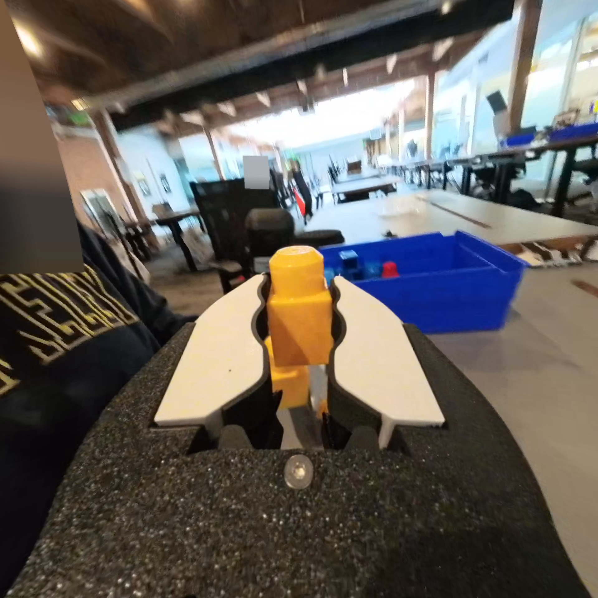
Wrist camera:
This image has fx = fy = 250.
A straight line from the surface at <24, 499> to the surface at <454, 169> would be 5.9 meters long.
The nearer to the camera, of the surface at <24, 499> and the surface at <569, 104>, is the surface at <24, 499>.
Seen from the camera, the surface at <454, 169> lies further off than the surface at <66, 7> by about 1.6 meters.
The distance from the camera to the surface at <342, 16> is 3.4 meters.
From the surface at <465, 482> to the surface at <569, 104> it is 7.1 meters.
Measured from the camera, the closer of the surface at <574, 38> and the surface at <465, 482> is the surface at <465, 482>.
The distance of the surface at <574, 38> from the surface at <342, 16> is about 4.0 meters.
